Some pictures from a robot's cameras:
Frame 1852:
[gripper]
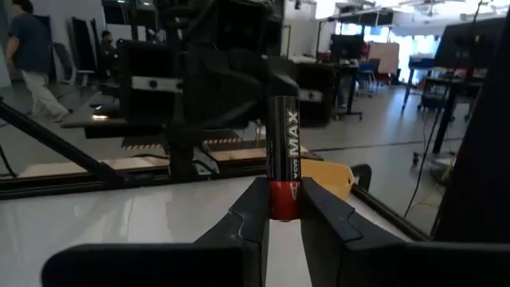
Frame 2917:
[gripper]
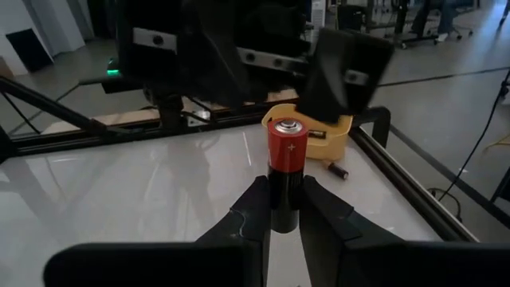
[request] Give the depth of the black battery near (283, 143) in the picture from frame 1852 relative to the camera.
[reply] 9.7 cm
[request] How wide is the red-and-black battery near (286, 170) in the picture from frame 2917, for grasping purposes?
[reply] 1.3 cm
